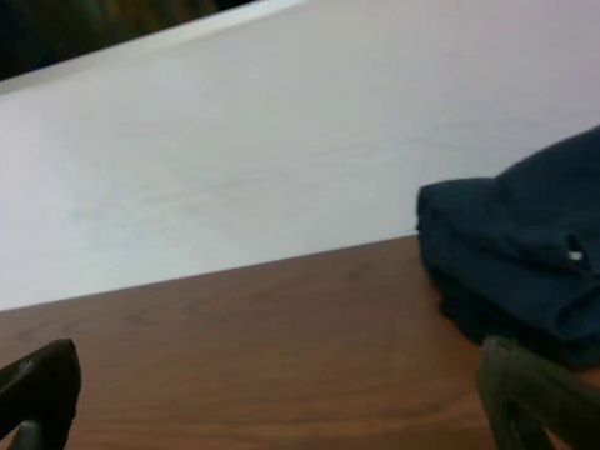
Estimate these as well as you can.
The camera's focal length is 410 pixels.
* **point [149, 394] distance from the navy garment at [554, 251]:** 40.2 cm
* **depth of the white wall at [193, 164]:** 60.8 cm
